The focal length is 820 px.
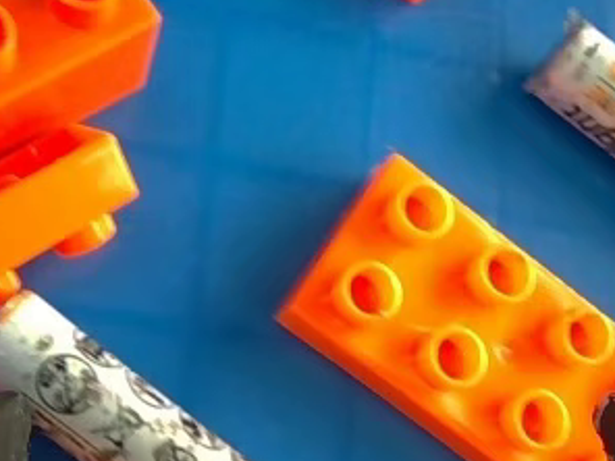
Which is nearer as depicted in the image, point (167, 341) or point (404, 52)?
point (167, 341)

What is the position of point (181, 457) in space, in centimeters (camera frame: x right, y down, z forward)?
(-1.6, 2.9, 10.0)

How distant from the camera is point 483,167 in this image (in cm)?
14.5

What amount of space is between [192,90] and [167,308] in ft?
0.12

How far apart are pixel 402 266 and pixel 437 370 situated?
0.02 m

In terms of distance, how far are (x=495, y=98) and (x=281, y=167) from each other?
0.04 meters

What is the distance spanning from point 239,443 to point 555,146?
78mm

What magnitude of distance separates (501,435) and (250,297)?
4.1cm

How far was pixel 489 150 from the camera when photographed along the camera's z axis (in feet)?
0.48

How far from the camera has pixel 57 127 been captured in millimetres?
116

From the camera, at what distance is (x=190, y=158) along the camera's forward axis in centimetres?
12.8

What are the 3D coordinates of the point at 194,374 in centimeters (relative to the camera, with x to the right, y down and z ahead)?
(-1.6, 2.1, 11.7)

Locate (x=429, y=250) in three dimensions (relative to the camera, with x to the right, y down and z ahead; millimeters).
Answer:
(18, 3, 123)

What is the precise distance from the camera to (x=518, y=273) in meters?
0.13

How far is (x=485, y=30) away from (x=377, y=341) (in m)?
0.07

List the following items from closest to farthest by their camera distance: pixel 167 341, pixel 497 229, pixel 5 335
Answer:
pixel 5 335 → pixel 167 341 → pixel 497 229

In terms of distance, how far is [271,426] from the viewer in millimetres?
118

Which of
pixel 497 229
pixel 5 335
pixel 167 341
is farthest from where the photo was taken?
pixel 497 229

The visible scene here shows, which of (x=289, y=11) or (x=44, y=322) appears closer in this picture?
(x=44, y=322)

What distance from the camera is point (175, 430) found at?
3.99 inches

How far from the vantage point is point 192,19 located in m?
0.14

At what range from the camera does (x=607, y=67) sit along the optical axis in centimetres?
14.2
